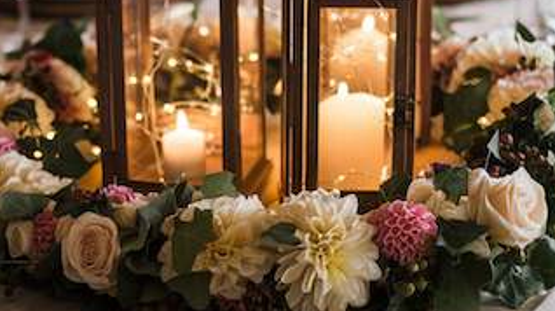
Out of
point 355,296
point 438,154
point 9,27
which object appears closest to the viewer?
point 355,296

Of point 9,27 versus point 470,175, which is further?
point 9,27

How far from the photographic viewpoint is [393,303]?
131 centimetres

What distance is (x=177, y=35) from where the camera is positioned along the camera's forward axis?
183 cm

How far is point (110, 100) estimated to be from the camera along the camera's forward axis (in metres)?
1.53

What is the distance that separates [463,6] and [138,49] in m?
0.86

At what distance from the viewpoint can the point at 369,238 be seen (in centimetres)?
131

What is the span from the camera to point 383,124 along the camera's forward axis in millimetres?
1480

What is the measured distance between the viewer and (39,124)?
5.47ft

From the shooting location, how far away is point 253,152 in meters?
1.65

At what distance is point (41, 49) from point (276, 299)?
659mm

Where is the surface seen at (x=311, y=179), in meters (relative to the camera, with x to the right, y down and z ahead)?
(0.03, 0.02, 1.48)

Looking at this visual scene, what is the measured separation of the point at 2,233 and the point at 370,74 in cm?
40

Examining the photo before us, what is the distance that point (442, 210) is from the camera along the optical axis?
1344 millimetres

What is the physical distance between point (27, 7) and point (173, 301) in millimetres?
966

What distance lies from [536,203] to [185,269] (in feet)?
1.07

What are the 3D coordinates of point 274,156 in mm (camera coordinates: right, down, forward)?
(-3, 1, 1675)

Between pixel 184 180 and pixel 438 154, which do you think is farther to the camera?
pixel 438 154

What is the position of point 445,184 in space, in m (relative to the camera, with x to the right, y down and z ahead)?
(0.16, 0.03, 1.37)

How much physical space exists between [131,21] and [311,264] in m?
0.38

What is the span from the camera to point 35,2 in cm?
227

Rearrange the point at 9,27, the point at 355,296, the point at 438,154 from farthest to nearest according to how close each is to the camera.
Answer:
the point at 9,27 → the point at 438,154 → the point at 355,296

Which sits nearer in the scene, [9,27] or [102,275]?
[102,275]
